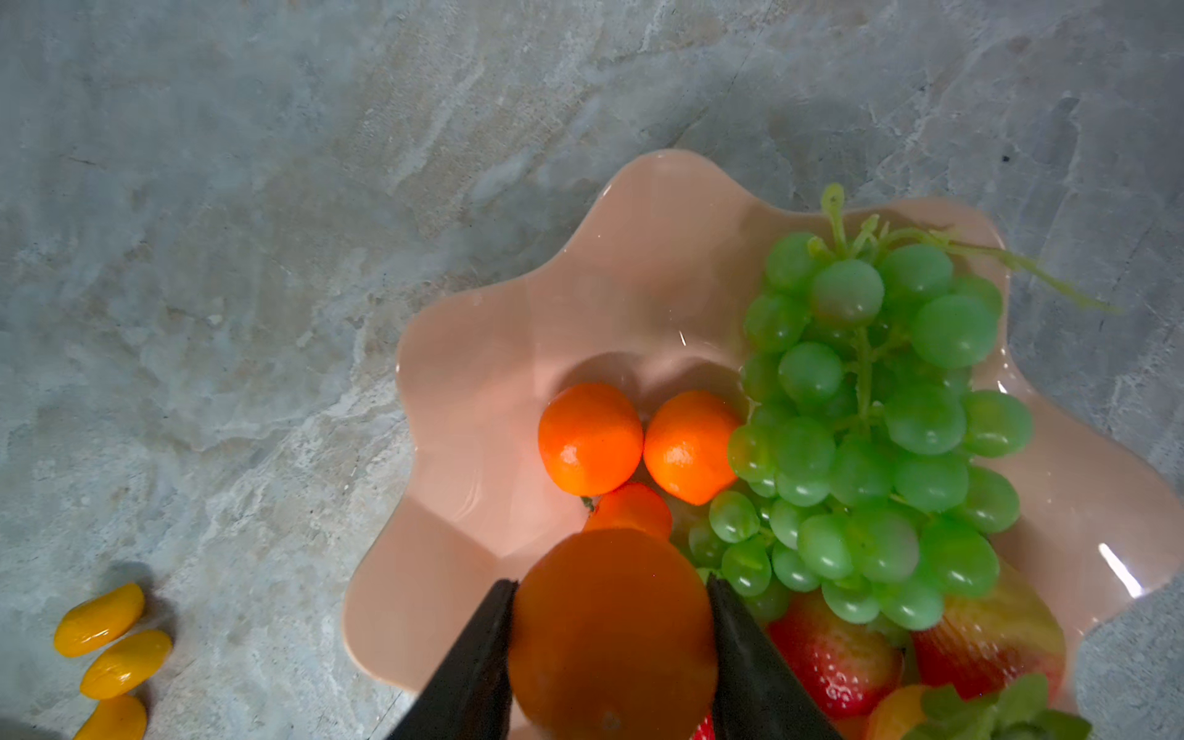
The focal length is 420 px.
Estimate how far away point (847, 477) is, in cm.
12.6
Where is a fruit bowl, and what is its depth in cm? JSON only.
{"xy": [626, 314], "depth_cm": 16.7}
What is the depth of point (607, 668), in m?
0.074
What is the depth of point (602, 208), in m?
0.141
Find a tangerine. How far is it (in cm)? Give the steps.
Pixel: (614, 671)
Edge pixels: (511, 634), (713, 634)
Size in the image = 713 - 511 = 202 px
Actual size ≈ 3.9 cm
Depth = focal length * actual size / size in the image = 420 * 3.9 / 202 = 8.1 cm
